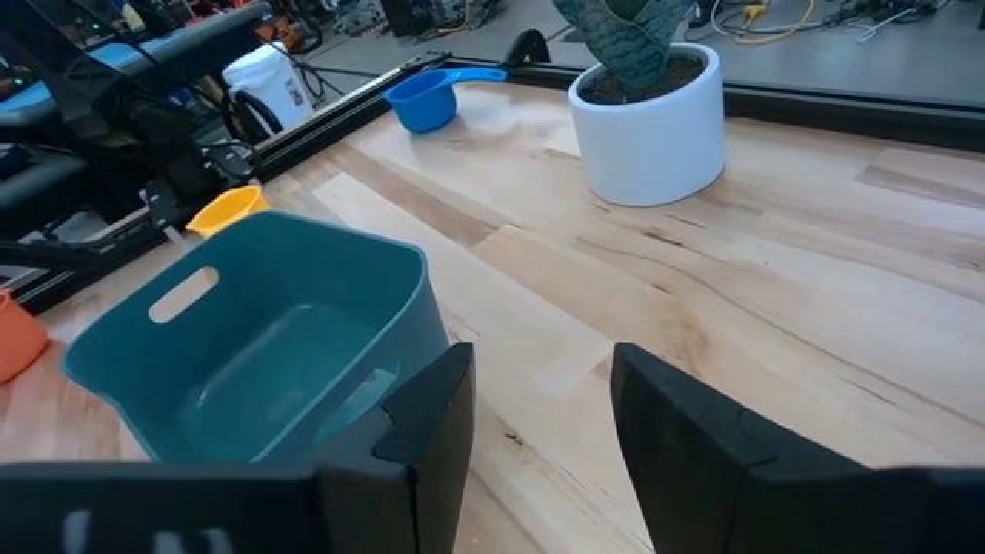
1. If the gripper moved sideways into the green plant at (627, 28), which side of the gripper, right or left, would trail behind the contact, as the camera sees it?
left
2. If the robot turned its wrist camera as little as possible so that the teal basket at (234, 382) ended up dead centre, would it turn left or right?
left
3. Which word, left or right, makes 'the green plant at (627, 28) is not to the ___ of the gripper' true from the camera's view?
left
